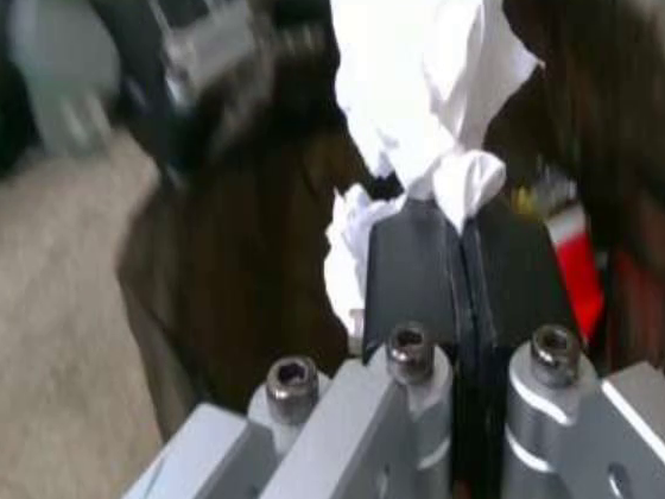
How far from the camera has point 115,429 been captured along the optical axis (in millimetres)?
672

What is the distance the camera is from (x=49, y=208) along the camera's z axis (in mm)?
784

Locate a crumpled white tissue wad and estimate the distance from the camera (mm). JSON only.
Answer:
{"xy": [425, 45], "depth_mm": 125}

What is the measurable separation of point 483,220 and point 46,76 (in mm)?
196

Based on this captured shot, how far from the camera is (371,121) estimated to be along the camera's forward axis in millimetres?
130

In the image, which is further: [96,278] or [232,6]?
[96,278]

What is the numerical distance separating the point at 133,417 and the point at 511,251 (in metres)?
0.628

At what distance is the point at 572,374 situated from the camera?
8.8cm

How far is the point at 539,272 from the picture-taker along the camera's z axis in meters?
0.109

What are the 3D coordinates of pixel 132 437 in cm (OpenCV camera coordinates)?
(-21.5, 15.2, 66.4)

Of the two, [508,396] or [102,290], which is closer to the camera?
[508,396]

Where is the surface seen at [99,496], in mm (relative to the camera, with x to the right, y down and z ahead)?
(-246, 196, 656)

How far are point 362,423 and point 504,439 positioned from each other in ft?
0.101

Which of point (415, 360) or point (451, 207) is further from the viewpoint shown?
point (451, 207)

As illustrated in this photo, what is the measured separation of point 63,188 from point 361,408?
2.597 ft

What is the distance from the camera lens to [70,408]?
0.696 meters

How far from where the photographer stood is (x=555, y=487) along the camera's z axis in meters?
0.092

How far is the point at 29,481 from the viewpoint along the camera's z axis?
68.3 centimetres
